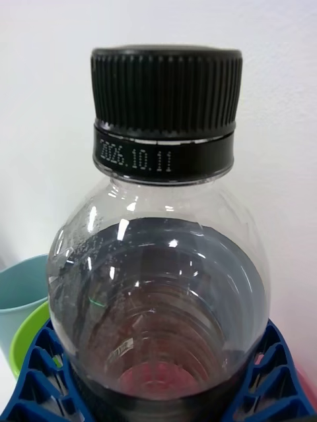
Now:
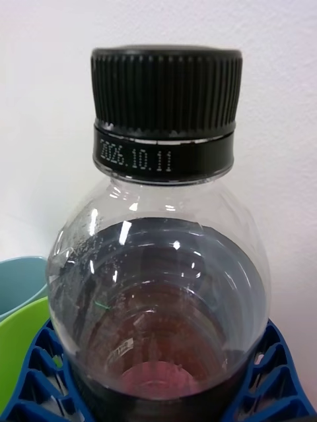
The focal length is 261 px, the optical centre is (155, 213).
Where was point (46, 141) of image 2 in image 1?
[82, 150]
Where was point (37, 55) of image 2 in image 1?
[79, 79]
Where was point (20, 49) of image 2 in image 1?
[64, 73]
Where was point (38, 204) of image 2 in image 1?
[71, 205]
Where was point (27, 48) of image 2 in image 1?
[70, 73]
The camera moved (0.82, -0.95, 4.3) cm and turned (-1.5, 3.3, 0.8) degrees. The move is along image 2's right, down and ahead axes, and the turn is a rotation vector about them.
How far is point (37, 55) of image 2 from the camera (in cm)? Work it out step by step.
Match in image 1: (79, 79)
Lens distortion: small
With the camera's turn undone = (79, 79) rotated by (1.5, -3.3, -0.8) degrees = (59, 69)
Disparity in x = 59 − 37 = 22 px
Pixels from centre = 59 − 155 = -96 px
Depth = (focal length × move right − pixels from centre × move ahead) ÷ disparity = (261 × 0.82 − (-96) × 4.3) ÷ 22 = (214.02 − (-412.8)) ÷ 22 = 626.82 ÷ 22 = 28.5 cm
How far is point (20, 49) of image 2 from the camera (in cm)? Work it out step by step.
Match in image 1: (64, 73)
Lens distortion: too large to triangulate
Depth ≈ 29.1 cm
